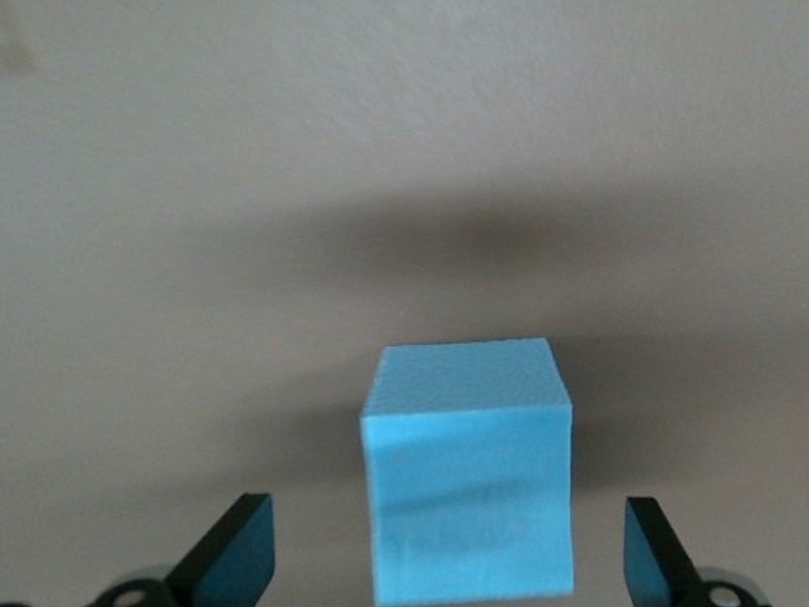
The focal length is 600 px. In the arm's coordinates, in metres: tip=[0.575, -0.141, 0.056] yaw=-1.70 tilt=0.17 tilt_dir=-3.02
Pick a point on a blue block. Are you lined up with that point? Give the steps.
Blue block: pixel (464, 421)
Where the gripper would land: (451, 488)
Gap right in the image: about 0.004 m
Gap up in the image: about 0.021 m
Image right, in the arm's axes = (cos(yaw), sin(yaw)) = (cos(-1.70), sin(-1.70)) = (-0.129, -0.992)
Image up, in the arm's axes = (-sin(yaw), cos(yaw)) = (0.992, -0.129)
Move = gap right * image right + gap up * image up = 0.004 * (-0.129, -0.992) + 0.021 * (0.992, -0.129) = (0.020, -0.007) m
Goal = tip + move = (0.575, -0.141) + (0.020, -0.007) = (0.595, -0.148) m
Length of the move = sqrt(0.020^2 + (-0.007)^2) = 0.021 m
Lined up (within 0.02 m)? 0.021 >= 0.02, so no
